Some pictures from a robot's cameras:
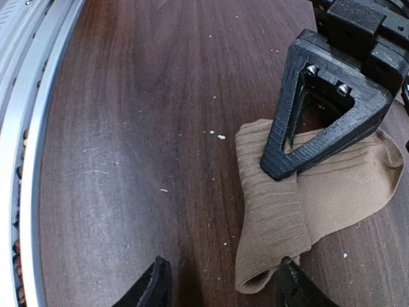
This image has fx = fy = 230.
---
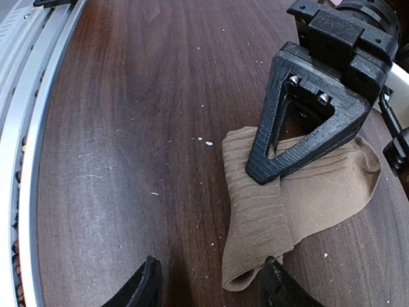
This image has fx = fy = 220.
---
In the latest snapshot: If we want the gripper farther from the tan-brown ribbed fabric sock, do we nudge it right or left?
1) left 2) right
1) left

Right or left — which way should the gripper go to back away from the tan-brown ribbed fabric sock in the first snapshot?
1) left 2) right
1) left

